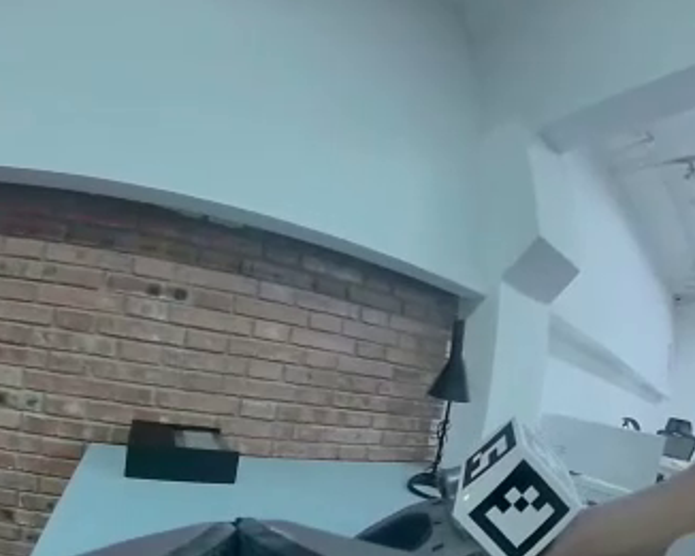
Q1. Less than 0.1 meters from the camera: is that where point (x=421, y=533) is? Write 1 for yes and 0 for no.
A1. 0

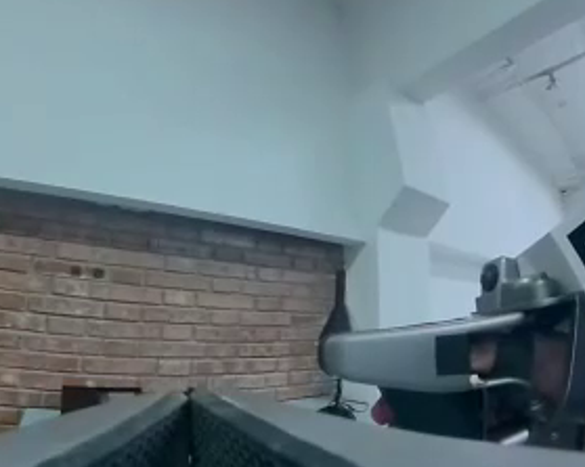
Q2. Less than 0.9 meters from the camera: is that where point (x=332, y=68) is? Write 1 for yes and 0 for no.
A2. 0

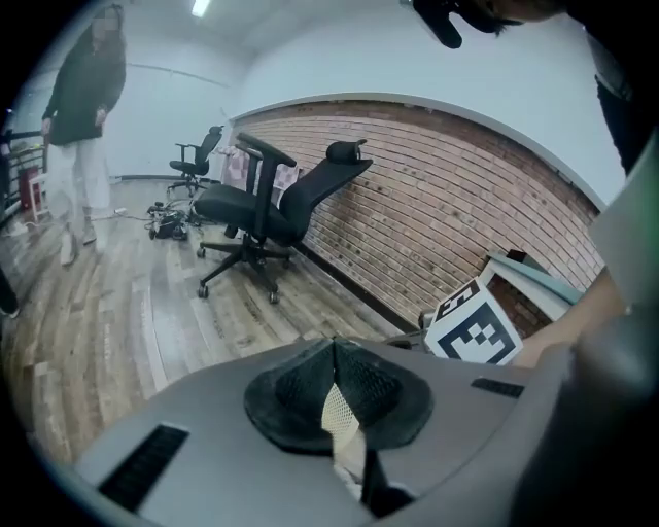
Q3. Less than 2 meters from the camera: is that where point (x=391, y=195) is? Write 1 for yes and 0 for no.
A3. 1

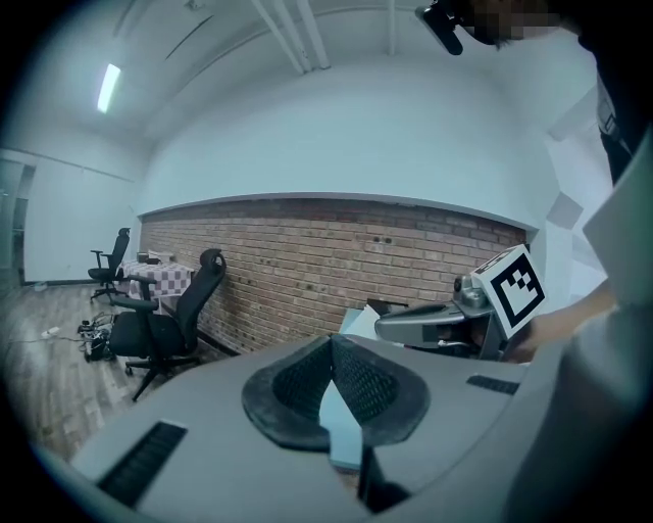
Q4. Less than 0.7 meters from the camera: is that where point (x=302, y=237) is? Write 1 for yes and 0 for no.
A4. 0

